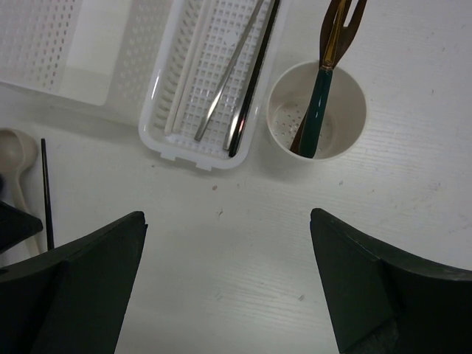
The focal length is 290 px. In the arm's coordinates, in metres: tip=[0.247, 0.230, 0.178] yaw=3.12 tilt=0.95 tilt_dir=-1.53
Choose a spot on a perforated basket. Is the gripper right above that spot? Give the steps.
Perforated basket: at (230, 15)
Where the gripper would land: (246, 209)
Error right in the image ≈ -0.013 m
Error up in the image ≈ 0.202 m
Image right, in the arm's axes = (cos(yaw), sin(yaw)) = (cos(3.12), sin(3.12)) = (-1.000, 0.022)
Image up, in the arm's axes = (-sin(yaw), cos(yaw)) = (-0.022, -1.000)
Move = error right · image right + error up · image up = -0.013 · (-1.000, 0.022) + 0.202 · (-0.022, -1.000) = (0.009, -0.202) m
Target = tip + move = (0.247, 0.230) + (0.009, -0.202) = (0.256, 0.028) m
Distance to move = √(0.009² + (-0.202)²) = 0.202 m
Lined up (within 0.02 m)? 0.202 ≥ 0.02, so no
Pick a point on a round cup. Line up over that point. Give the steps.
Round cup: at (344, 121)
Where the gripper would land: (246, 209)
Error right in the image ≈ 0.090 m
Error up in the image ≈ 0.077 m
Image right, in the arm's axes = (cos(yaw), sin(yaw)) = (cos(3.12), sin(3.12)) = (-1.000, 0.022)
Image up, in the arm's axes = (-sin(yaw), cos(yaw)) = (-0.022, -1.000)
Move = error right · image right + error up · image up = 0.090 · (-1.000, 0.022) + 0.077 · (-0.022, -1.000) = (-0.092, -0.075) m
Target = tip + move = (0.247, 0.230) + (-0.092, -0.075) = (0.155, 0.155) m
Distance to move = √((-0.092)² + (-0.075)²) = 0.119 m
Already lined up (within 0.02 m)? 0.119 ≥ 0.02, so no
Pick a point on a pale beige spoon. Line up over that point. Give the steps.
Pale beige spoon: at (18, 149)
Where the gripper would land: (246, 209)
Error right in the image ≈ -0.246 m
Error up in the image ≈ 0.067 m
Image right, in the arm's axes = (cos(yaw), sin(yaw)) = (cos(3.12), sin(3.12)) = (-1.000, 0.022)
Image up, in the arm's axes = (-sin(yaw), cos(yaw)) = (-0.022, -1.000)
Move = error right · image right + error up · image up = -0.246 · (-1.000, 0.022) + 0.067 · (-0.022, -1.000) = (0.245, -0.072) m
Target = tip + move = (0.247, 0.230) + (0.245, -0.072) = (0.492, 0.158) m
Distance to move = √(0.245² + (-0.072)²) = 0.255 m
Already lined up (within 0.02 m)? 0.255 ≥ 0.02, so no
